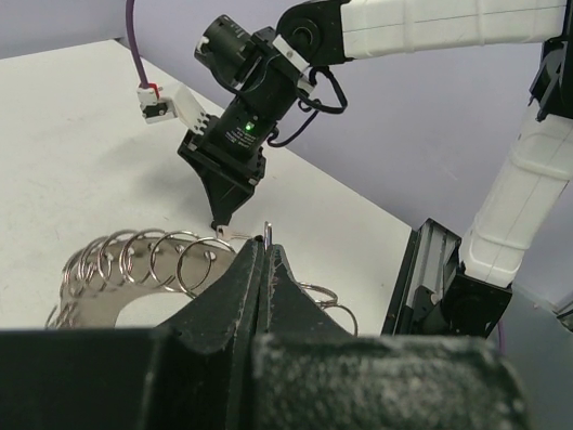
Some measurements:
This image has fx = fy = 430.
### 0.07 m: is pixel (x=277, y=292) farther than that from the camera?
Yes

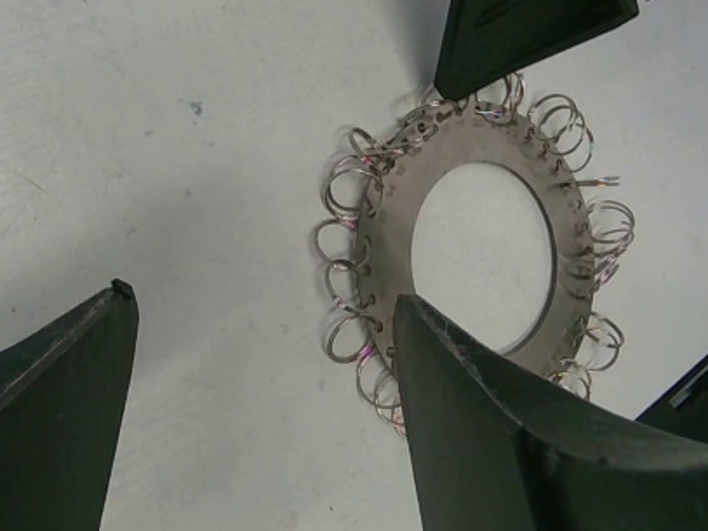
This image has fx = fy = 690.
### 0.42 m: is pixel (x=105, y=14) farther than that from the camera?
No

